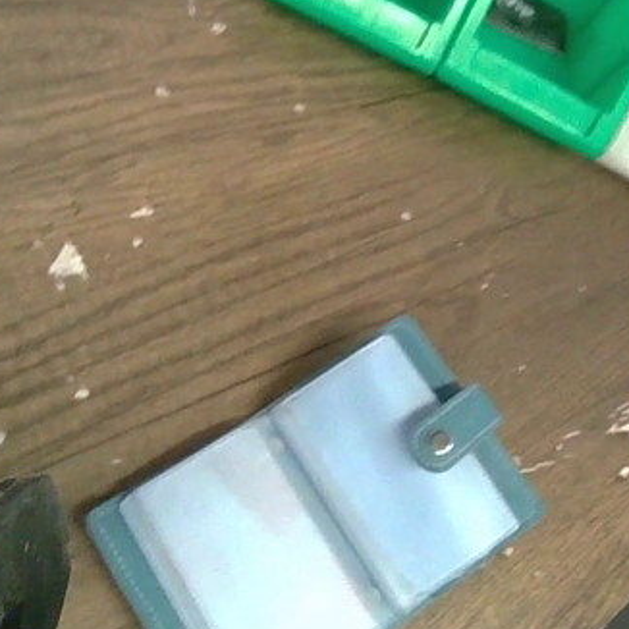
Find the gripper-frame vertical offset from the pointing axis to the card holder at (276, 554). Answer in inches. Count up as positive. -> -6.1
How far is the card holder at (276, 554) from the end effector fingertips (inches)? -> 8.4
